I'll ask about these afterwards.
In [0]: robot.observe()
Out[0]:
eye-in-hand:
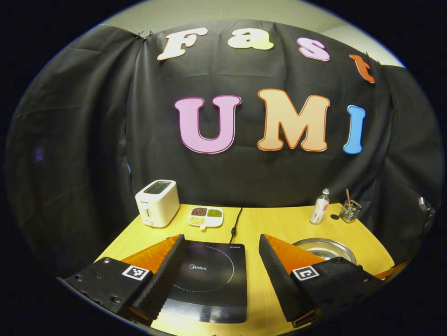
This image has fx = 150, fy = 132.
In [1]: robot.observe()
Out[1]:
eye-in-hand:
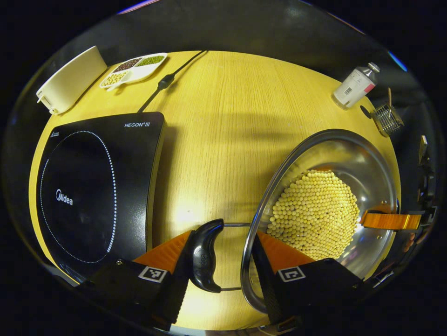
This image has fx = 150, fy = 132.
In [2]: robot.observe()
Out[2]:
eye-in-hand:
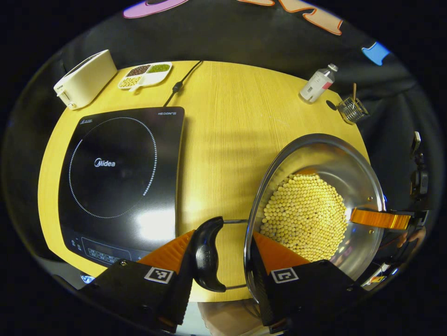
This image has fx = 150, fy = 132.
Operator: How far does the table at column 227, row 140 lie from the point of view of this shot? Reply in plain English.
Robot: Estimated at 29.5 centimetres.
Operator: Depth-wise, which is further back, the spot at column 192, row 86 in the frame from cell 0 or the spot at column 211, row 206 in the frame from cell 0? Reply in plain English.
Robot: The spot at column 211, row 206 in the frame from cell 0 lies farther out.
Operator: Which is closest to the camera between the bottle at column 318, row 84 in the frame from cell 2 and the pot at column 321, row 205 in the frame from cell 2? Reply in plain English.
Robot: The pot sits closer.
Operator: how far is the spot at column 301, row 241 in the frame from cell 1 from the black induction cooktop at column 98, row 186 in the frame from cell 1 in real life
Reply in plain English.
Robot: ~25.3 centimetres
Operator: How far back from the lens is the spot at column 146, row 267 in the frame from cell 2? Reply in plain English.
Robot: About 6.0 centimetres from the camera.
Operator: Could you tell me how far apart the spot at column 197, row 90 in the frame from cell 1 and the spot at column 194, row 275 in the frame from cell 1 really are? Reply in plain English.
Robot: 27.7 centimetres
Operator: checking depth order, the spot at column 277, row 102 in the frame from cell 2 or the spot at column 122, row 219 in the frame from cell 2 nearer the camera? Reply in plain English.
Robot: The spot at column 122, row 219 in the frame from cell 2 is the nearer one.
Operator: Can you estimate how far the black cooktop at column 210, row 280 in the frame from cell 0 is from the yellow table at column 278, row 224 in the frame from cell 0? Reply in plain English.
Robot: Roughly 40.5 centimetres in a straight line.
